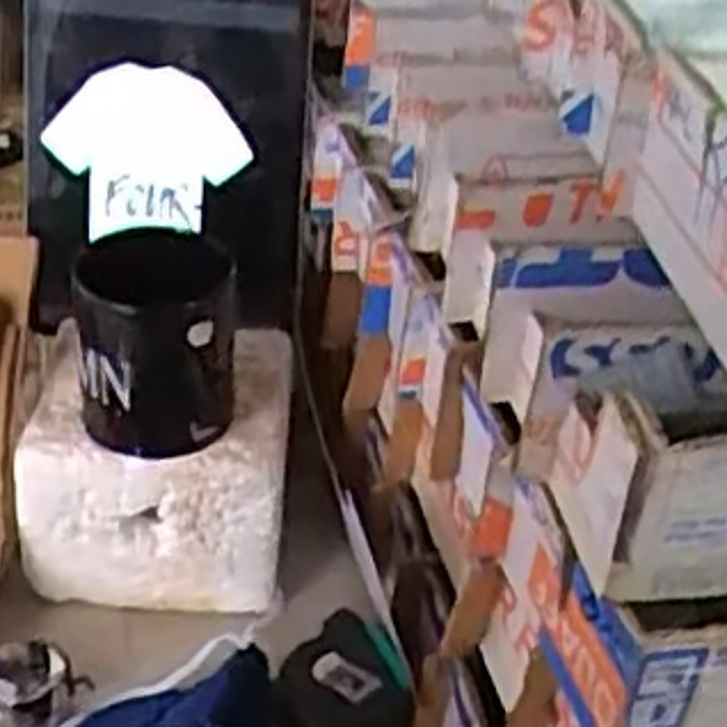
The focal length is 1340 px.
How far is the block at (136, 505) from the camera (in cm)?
78.4
